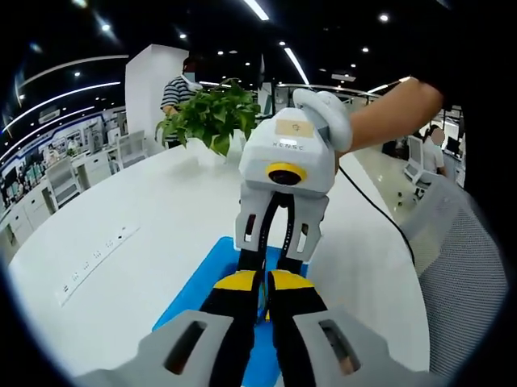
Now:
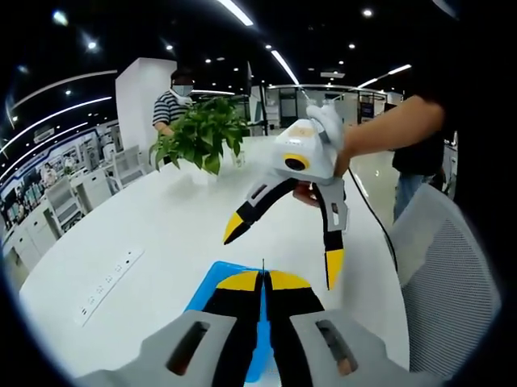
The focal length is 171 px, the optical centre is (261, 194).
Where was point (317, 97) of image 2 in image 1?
hidden
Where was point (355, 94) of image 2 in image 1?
[364, 99]
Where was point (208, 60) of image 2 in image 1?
[220, 52]
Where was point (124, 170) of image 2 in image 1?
[127, 154]
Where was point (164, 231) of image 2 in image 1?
[163, 208]
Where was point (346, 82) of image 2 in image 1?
[357, 86]
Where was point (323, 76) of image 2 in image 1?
[334, 78]
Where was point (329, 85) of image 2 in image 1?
[339, 87]
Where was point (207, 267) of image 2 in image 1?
[210, 244]
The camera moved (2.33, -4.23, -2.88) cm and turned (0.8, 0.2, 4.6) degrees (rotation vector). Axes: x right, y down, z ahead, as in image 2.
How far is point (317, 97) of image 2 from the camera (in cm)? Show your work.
In image 1: hidden, so can't triangulate
Depth: about 520.9 cm
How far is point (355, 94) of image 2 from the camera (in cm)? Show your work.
In image 1: (364, 99)
Lens distortion: too large to triangulate
Depth: about 463.3 cm
